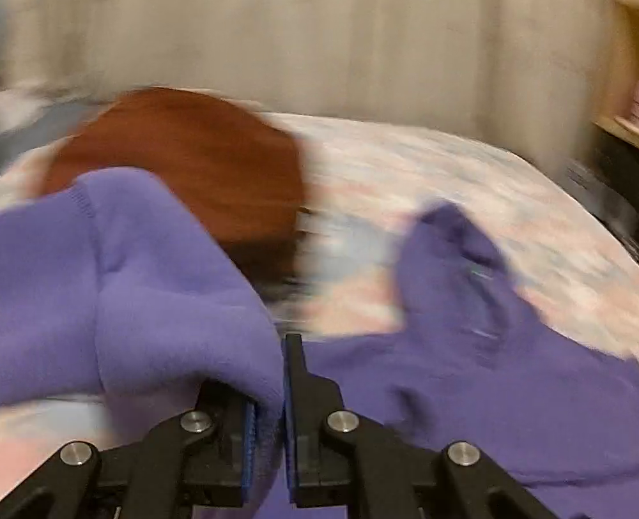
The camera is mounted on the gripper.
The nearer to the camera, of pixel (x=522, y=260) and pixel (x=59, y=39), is pixel (x=522, y=260).
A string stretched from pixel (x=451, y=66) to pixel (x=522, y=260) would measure 1050 millimetres.
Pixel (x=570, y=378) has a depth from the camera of 408 millimetres.
